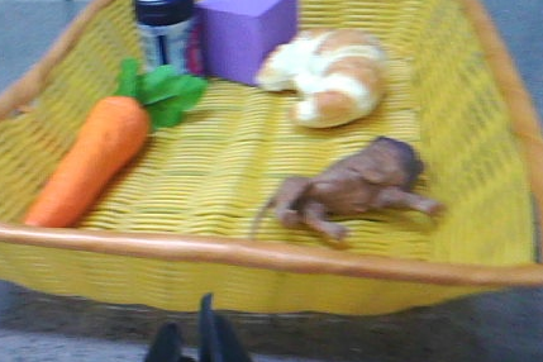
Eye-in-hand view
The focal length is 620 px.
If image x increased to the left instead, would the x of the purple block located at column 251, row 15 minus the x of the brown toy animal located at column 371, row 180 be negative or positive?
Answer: positive
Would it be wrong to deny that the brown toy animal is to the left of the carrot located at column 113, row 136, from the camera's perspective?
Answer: no
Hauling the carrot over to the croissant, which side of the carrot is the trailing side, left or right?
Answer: left
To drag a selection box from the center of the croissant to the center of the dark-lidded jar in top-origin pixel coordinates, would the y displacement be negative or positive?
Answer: negative
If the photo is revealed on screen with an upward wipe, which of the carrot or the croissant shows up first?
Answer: the carrot
